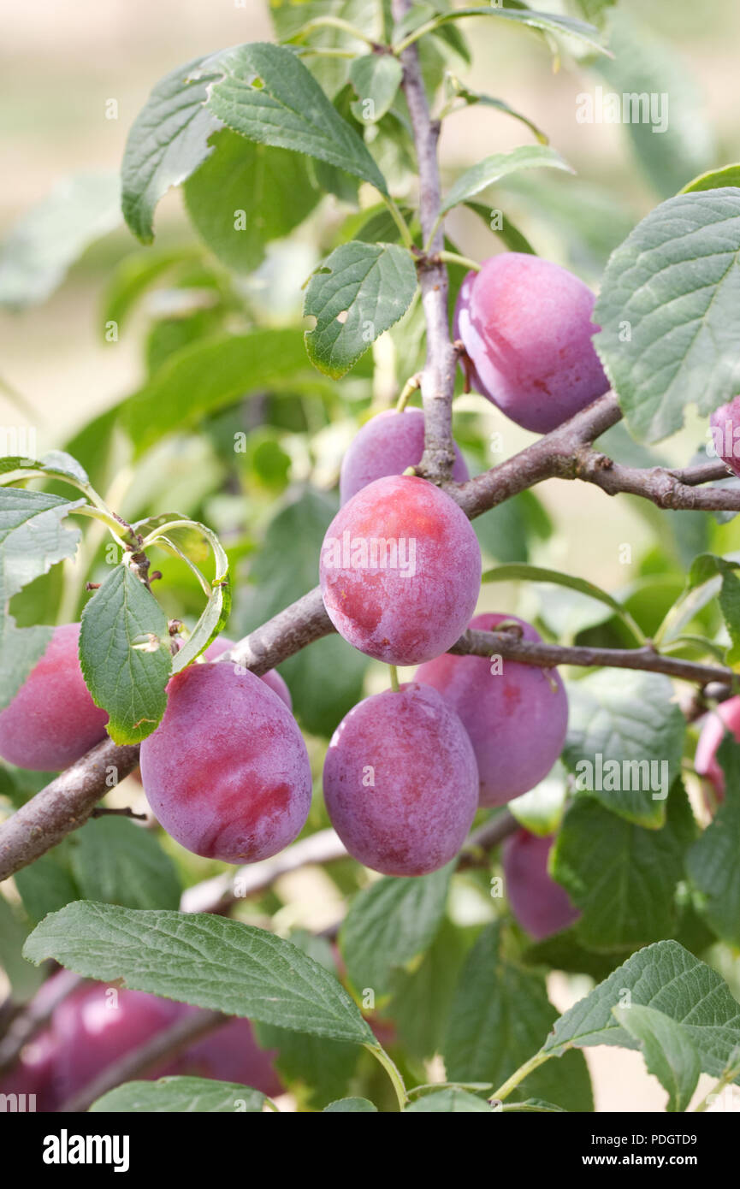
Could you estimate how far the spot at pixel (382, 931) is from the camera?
55.8 centimeters
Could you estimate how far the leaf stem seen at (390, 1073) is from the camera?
37.6 centimeters
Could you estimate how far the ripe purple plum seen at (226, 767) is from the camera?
38.4 centimeters
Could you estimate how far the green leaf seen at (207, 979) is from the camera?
36.5 centimeters
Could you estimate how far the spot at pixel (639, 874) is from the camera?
51.7 centimeters
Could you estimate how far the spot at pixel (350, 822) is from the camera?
41.0 centimeters
